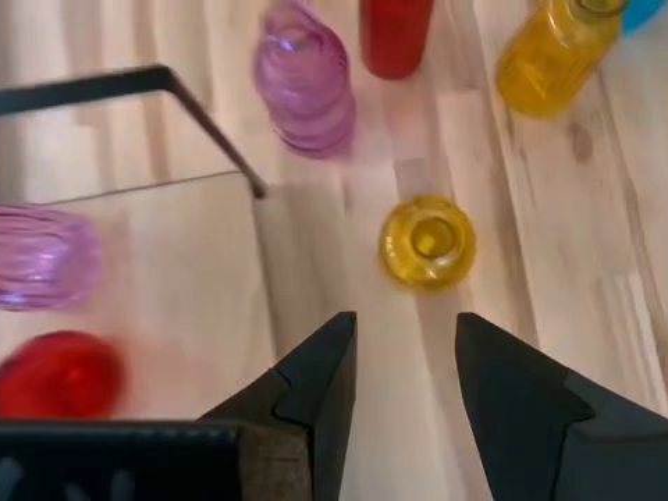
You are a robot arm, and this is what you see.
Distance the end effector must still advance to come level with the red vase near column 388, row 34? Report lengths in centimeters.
24.3 centimeters
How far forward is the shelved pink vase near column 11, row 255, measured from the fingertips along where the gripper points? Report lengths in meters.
0.136 meters
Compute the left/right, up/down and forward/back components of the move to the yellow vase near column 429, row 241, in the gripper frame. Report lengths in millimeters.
right: 22 millimeters; down: 26 millimeters; forward: 148 millimeters
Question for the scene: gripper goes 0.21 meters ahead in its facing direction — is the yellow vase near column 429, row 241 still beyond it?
no
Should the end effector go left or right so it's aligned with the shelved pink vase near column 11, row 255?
left
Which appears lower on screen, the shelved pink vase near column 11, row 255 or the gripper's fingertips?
the gripper's fingertips
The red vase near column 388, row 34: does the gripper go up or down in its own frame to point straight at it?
up
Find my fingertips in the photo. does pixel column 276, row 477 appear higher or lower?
lower
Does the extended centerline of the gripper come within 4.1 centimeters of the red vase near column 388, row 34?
no
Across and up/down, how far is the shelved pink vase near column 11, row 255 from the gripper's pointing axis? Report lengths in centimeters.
left: 21.1 centimeters; down: 3.0 centimeters
